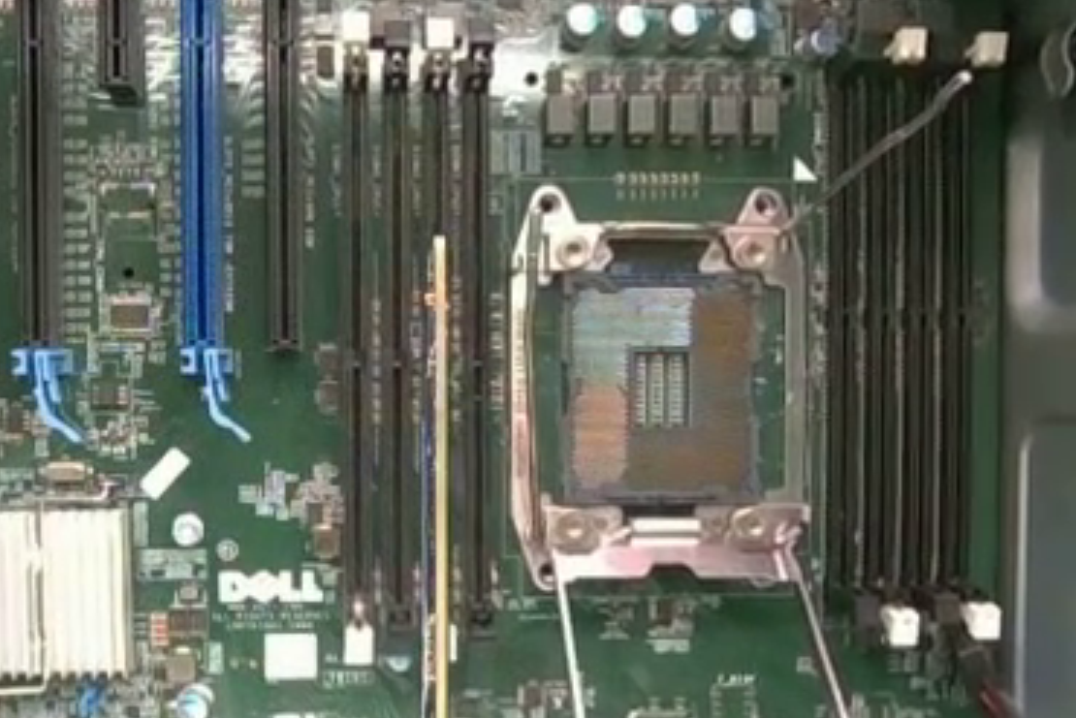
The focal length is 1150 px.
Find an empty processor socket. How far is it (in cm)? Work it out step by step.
Pixel: (667, 390)
Opposite edges: (658, 222), (658, 565)
Apparent size = 565 - 222 = 343 px
Physical size ≈ 8.7 cm
Distance = focal length * physical size / apparent size = 1150 * 8.7 / 343 = 29.2 cm
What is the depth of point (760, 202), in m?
0.29
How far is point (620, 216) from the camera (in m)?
0.29
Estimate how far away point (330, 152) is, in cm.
29.1
